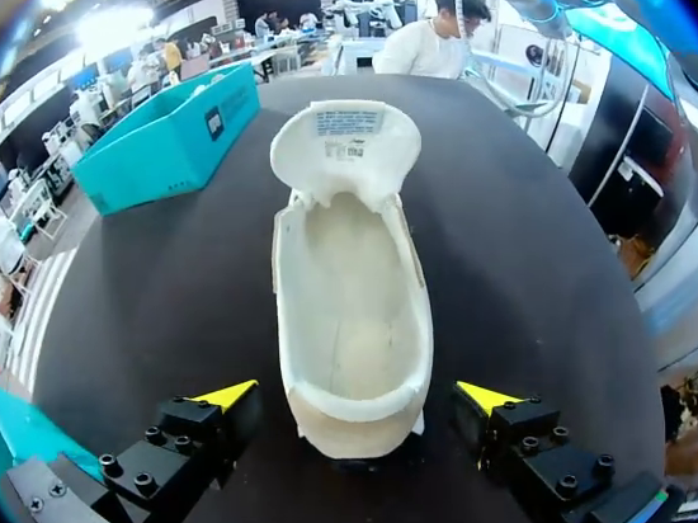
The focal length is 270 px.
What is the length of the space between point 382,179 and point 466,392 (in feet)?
0.396

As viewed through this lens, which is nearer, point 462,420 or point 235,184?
point 462,420

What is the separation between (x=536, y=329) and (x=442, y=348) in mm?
104

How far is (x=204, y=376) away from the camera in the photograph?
0.662 ft

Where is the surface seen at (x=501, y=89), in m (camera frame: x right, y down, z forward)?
(2.154, -2.564, 2.835)

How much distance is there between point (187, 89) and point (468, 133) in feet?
2.276

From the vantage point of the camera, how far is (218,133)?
15.79 inches

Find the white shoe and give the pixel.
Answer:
[352, 292]

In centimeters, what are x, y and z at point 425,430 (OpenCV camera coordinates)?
(5.8, 12.8, 16.9)

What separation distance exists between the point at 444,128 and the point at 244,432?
0.547 meters

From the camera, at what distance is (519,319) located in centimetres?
21.9

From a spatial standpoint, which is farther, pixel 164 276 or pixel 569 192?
pixel 569 192

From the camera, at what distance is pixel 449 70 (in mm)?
996

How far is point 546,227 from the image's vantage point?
0.960 ft

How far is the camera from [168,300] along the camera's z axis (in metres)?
0.252

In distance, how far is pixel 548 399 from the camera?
167 millimetres

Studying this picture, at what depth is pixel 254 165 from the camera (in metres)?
0.398

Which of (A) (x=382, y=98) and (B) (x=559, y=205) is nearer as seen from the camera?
(B) (x=559, y=205)
